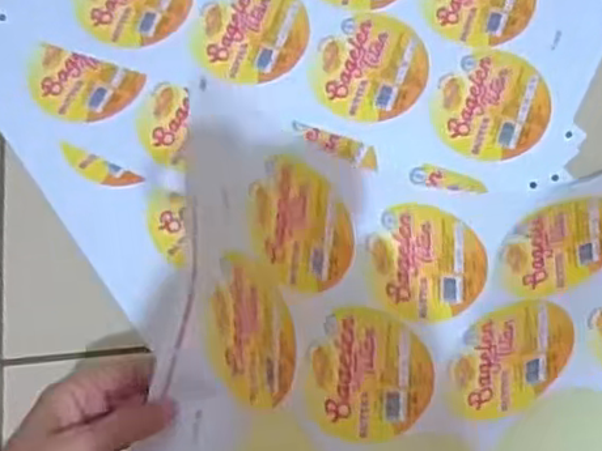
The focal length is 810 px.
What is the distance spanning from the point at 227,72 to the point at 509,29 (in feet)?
0.775

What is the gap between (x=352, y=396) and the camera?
544 millimetres

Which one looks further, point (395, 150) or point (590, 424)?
point (395, 150)

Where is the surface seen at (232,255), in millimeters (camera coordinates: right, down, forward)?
(-42, 20, 508)

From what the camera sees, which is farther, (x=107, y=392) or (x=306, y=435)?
(x=306, y=435)

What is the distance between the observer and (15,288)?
0.647m

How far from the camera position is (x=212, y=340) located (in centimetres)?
46.4

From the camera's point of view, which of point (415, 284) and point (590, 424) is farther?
point (415, 284)

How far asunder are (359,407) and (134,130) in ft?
0.976

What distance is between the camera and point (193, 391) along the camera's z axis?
456 millimetres

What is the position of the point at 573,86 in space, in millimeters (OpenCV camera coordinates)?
(224, -112, 665)

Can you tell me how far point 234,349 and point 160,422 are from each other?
60 millimetres

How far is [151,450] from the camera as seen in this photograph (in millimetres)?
454

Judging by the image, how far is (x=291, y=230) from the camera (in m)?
0.567

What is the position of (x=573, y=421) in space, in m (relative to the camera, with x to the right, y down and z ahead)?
(0.160, 0.114, 0.451)

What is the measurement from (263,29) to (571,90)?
258 mm

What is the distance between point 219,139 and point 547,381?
0.257m

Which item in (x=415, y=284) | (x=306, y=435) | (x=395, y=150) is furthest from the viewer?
(x=395, y=150)

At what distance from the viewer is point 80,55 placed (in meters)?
0.709

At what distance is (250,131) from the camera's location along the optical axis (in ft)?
2.193

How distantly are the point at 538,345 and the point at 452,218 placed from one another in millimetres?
144

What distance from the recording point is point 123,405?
0.454 metres

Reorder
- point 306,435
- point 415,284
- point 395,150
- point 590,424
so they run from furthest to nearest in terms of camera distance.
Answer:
point 395,150
point 415,284
point 306,435
point 590,424
